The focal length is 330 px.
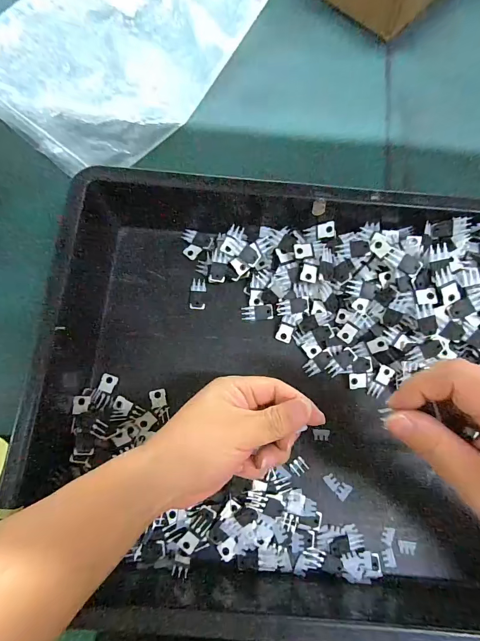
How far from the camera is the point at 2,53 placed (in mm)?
493

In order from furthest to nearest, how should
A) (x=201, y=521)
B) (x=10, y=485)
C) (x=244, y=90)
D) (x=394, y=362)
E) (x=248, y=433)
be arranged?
(x=244, y=90), (x=394, y=362), (x=201, y=521), (x=10, y=485), (x=248, y=433)

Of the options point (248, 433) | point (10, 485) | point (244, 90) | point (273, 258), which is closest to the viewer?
point (248, 433)

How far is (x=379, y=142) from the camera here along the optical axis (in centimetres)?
43.1

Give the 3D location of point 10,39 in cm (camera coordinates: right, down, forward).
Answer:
(-31.2, -37.7, 50.2)

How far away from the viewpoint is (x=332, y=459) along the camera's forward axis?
1.021 feet

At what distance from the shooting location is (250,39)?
46.3cm

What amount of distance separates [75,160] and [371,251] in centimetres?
36.0

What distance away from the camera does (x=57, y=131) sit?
1.445 feet

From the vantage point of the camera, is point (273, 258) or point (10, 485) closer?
point (10, 485)

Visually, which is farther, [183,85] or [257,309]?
[183,85]

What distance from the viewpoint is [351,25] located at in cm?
48.3

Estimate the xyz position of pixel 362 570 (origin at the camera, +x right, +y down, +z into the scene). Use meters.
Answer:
(0.110, 0.225, 0.272)

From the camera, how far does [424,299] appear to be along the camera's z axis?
0.30 meters

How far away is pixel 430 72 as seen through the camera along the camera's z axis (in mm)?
485

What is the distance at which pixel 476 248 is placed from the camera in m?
0.31

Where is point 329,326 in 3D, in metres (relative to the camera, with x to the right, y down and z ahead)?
(0.093, 0.009, 0.339)

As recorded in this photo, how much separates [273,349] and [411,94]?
1.313 feet

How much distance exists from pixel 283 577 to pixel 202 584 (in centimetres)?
7.2

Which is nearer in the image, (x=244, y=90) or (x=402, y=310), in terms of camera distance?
(x=402, y=310)

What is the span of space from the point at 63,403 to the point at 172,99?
395mm

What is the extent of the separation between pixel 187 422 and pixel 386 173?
38.5 cm

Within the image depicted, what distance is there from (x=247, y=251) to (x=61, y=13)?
467 mm
